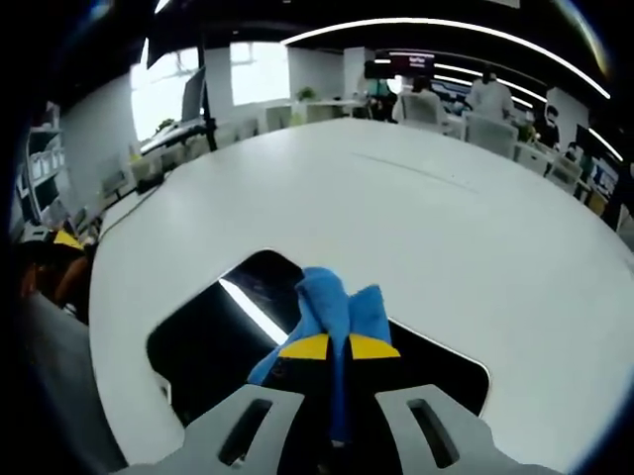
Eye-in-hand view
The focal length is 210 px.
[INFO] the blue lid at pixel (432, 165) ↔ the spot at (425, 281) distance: blue lid not visible
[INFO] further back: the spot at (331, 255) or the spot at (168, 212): the spot at (168, 212)
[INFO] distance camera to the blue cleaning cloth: 12 centimetres
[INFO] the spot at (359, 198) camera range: 28 centimetres
